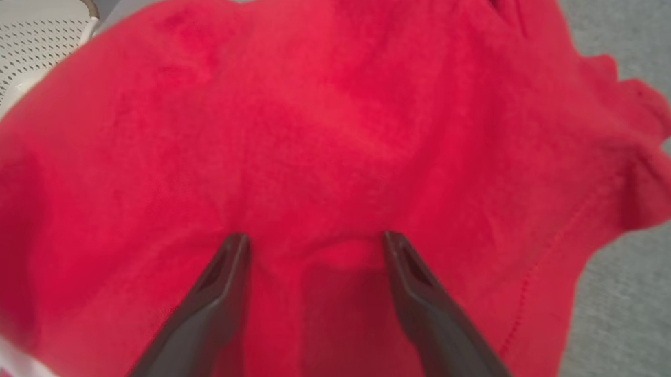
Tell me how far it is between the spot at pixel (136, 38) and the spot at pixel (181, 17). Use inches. 0.7 inches.
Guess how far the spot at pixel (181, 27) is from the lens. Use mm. 122 millimeters.
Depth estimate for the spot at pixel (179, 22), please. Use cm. 12.2 centimeters.
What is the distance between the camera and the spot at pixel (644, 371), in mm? 110 millimeters.
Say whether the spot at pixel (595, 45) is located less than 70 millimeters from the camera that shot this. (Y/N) N.
